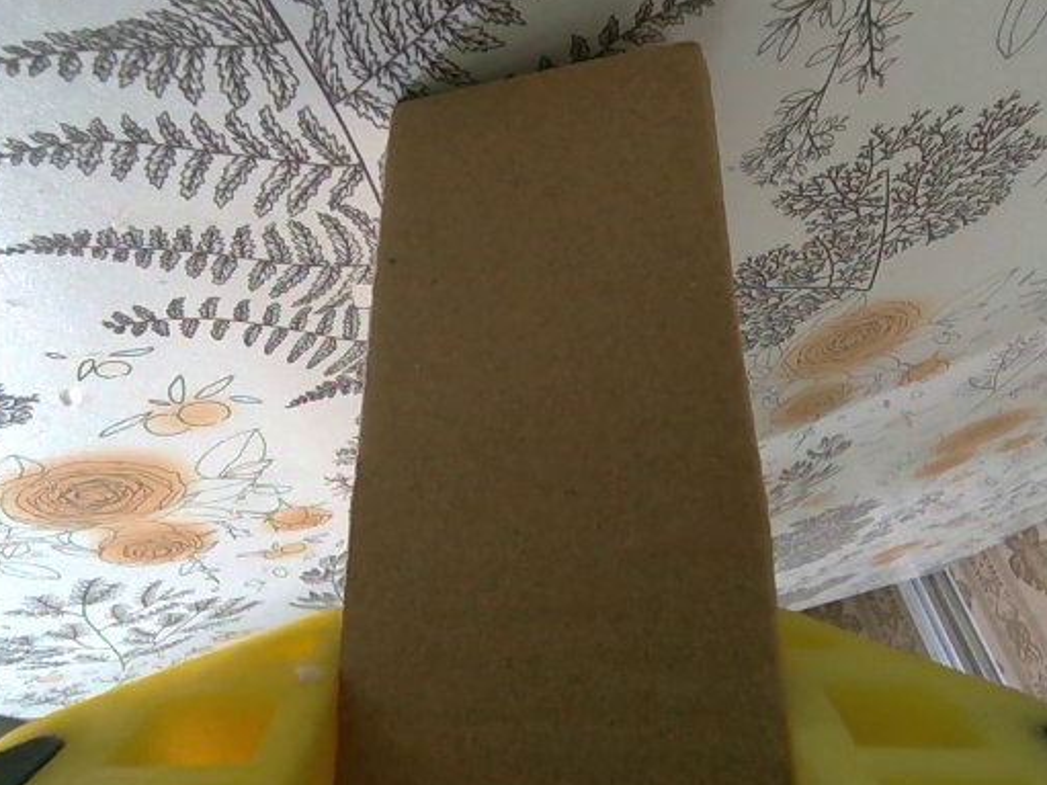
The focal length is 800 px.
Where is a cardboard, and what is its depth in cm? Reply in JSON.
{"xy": [562, 650], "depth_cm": 7.2}
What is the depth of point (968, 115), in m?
0.142
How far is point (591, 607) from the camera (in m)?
0.073
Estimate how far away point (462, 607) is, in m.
0.075
